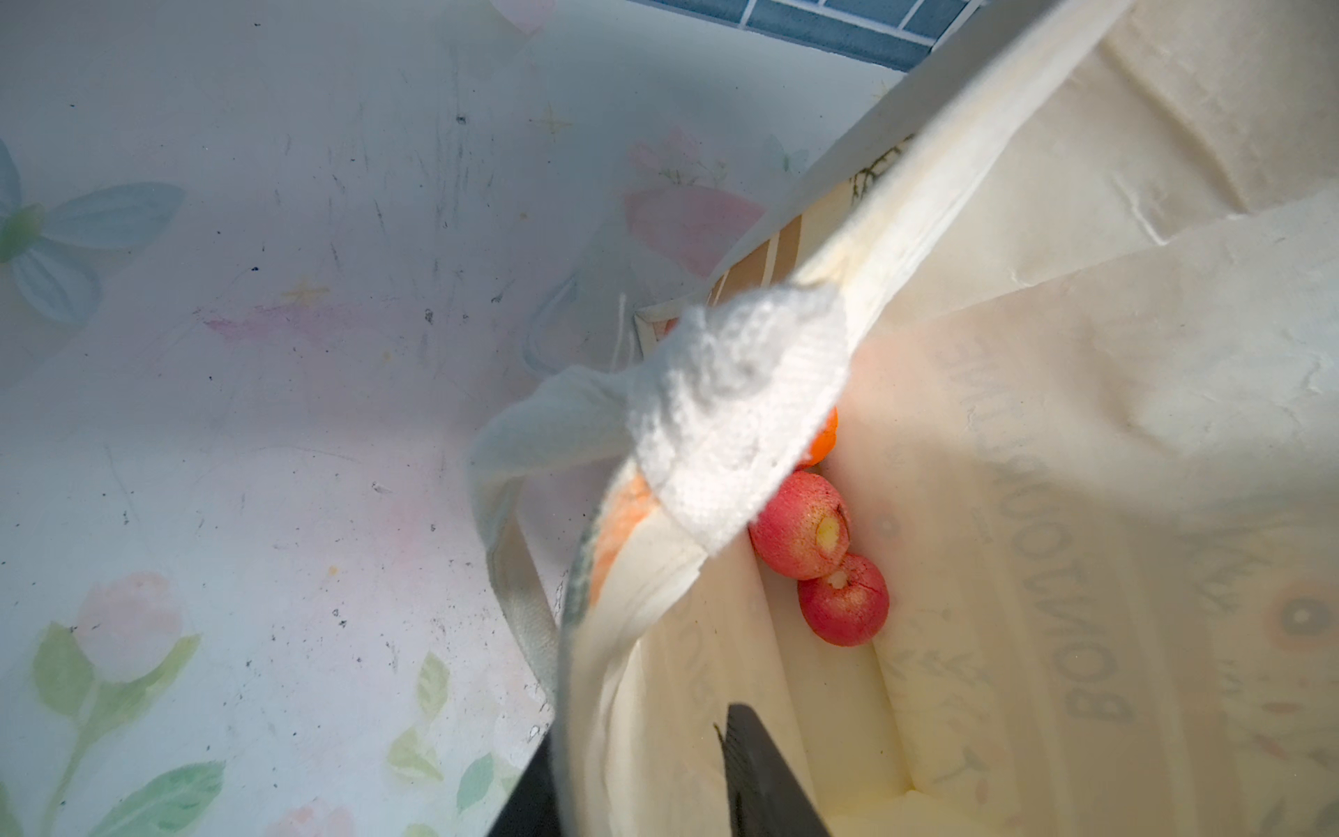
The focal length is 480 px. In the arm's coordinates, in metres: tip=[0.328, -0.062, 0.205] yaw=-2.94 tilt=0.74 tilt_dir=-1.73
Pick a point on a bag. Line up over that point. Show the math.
Bag: at (1081, 466)
Where the gripper would land: (551, 614)
Gap right in the image: about 0.215 m
Gap up in the image: about 0.065 m
Image right, in the arm's axes = (cos(yaw), sin(yaw)) = (cos(-2.94), sin(-2.94)) = (-0.980, -0.200)
Image up, in the arm's axes = (-sin(yaw), cos(yaw)) = (0.200, -0.980)
Move = gap right * image right + gap up * image up = 0.215 * (-0.980, -0.200) + 0.065 * (0.200, -0.980) = (-0.198, -0.107) m
Goal = tip + move = (0.328, -0.062) + (-0.198, -0.107) = (0.130, -0.169) m
Length of the move = sqrt((-0.198)^2 + (-0.107)^2) = 0.225 m
Lined up before moving (within 0.02 m)? 0.225 >= 0.02, so no
